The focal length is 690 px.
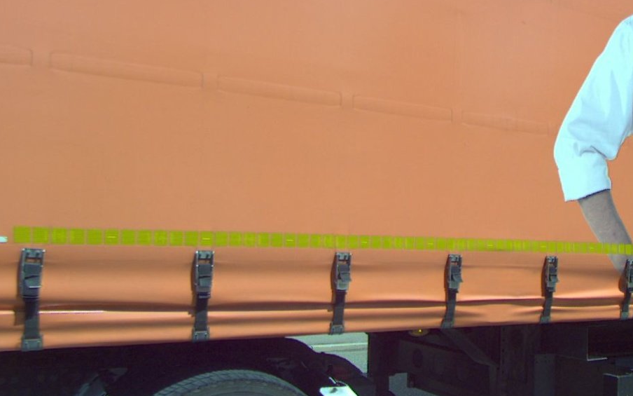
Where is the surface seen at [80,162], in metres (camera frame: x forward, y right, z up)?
(2.29, -0.75, 0.10)

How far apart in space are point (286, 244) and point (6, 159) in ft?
3.06

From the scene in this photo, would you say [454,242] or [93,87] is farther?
[454,242]

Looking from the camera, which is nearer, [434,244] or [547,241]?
[434,244]

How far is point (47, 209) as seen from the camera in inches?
88.0

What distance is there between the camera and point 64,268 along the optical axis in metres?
2.25

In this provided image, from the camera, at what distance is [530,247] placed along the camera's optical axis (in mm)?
3134

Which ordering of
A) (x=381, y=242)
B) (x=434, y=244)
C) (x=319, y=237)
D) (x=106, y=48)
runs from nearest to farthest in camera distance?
1. (x=106, y=48)
2. (x=319, y=237)
3. (x=434, y=244)
4. (x=381, y=242)

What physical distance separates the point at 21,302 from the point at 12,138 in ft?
1.60

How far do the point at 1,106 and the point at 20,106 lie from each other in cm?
5

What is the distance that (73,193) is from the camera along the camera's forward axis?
228 cm

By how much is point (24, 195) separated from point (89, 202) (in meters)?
0.19

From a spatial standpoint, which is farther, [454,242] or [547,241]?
[547,241]

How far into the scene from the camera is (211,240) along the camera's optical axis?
238cm

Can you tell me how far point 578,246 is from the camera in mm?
3275

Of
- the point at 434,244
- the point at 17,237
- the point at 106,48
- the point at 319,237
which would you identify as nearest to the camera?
the point at 17,237

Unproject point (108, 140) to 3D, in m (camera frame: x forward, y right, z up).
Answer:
(2.31, -0.67, 0.17)

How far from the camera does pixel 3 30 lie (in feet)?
7.22

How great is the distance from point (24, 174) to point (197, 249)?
0.58 metres

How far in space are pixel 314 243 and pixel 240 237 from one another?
29cm

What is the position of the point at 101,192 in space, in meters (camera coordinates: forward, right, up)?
(2.31, -0.69, 0.01)

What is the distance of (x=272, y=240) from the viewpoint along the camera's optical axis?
2.99 m

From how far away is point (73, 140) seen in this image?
7.47ft
